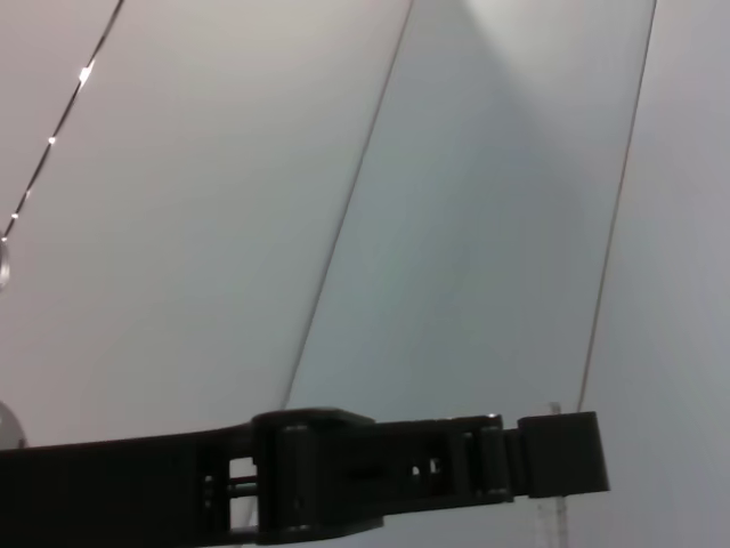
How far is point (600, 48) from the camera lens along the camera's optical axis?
716 mm

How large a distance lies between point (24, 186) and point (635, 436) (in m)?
0.631

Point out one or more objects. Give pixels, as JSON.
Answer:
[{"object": "black linkage", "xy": [389, 474]}]

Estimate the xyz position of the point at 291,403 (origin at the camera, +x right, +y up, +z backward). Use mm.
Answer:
(-100, -156, -845)

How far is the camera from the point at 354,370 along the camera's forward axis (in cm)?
78.6

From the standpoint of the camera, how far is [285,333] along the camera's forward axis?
2.847 ft

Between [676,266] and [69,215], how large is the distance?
1.944 feet

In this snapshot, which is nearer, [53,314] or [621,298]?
[621,298]

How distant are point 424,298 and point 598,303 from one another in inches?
8.26

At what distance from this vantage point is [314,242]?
913 mm

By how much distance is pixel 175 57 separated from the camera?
0.847m

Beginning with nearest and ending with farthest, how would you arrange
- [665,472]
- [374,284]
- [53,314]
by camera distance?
[665,472] < [53,314] < [374,284]

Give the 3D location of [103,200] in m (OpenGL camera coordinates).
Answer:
(-0.297, 0.084, -0.766)

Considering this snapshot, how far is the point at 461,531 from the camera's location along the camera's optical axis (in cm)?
58.7

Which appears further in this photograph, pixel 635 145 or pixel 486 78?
pixel 486 78

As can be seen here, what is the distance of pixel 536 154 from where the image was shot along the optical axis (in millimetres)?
722

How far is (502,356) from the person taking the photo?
0.642m

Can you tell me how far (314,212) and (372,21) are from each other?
31.0cm
